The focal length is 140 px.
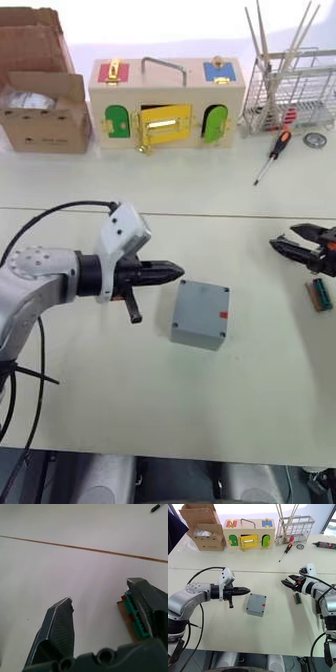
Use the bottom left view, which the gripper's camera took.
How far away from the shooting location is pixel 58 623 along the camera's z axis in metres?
0.074

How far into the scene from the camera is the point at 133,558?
0.479 feet

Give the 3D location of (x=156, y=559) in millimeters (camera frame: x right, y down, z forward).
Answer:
(73, -29, 136)

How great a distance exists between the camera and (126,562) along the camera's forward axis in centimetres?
14.7

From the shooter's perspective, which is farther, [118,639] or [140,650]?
[118,639]

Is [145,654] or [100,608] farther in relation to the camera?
[100,608]

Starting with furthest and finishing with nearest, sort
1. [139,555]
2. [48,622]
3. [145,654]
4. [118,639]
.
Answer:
[139,555], [118,639], [48,622], [145,654]

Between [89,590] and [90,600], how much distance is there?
12 mm

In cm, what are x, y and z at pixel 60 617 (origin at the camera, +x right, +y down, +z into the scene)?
(-1.3, 1.7, 7.7)

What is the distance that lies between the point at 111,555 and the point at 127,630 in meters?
0.087

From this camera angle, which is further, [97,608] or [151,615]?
[97,608]

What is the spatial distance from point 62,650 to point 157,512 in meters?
0.196

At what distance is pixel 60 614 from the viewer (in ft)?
0.259

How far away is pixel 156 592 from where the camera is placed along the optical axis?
7.0cm

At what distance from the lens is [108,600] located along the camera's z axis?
132 mm

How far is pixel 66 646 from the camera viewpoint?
7.4cm

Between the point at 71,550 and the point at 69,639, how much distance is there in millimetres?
142

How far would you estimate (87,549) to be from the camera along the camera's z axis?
0.183 metres

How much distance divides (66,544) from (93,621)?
0.132m

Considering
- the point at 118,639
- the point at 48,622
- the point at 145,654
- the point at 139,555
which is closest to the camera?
the point at 145,654

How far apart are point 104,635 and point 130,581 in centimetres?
5.0

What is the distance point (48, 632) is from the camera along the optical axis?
0.066 m

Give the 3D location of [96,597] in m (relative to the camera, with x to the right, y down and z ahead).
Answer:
(0.013, 0.010, 0.139)
